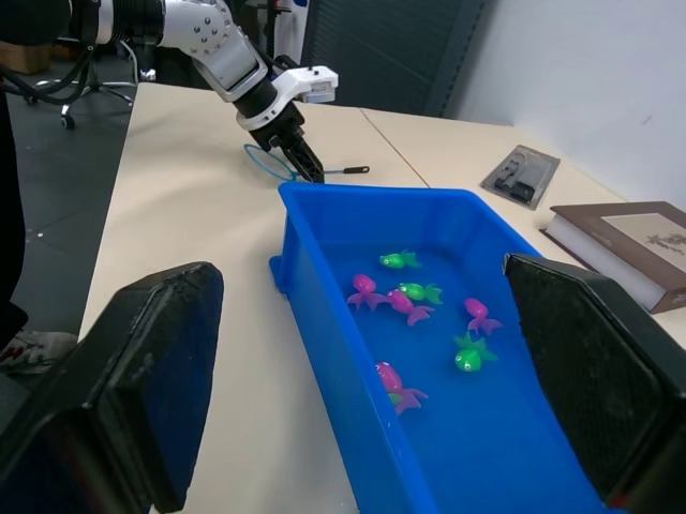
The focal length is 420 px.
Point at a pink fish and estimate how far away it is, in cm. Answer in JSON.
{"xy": [475, 307], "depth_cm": 35.1}
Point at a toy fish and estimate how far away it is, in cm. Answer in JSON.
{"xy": [403, 398], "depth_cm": 27.4}
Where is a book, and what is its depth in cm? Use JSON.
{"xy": [632, 243], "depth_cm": 48.7}
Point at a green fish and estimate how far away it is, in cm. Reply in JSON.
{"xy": [401, 259], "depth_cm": 38.9}
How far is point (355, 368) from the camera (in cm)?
21.3
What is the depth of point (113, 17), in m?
0.353
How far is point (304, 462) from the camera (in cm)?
24.0
